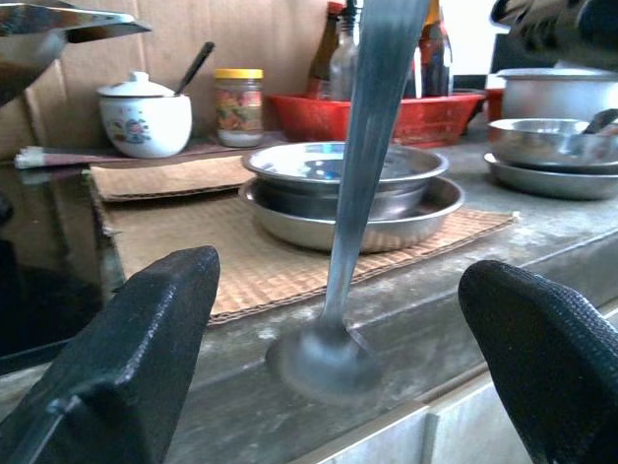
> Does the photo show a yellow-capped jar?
yes
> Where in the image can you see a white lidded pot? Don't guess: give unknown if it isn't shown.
(144, 120)
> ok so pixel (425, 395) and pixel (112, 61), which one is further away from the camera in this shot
pixel (112, 61)
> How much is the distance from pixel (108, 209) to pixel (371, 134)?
34.2 cm
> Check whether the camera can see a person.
no
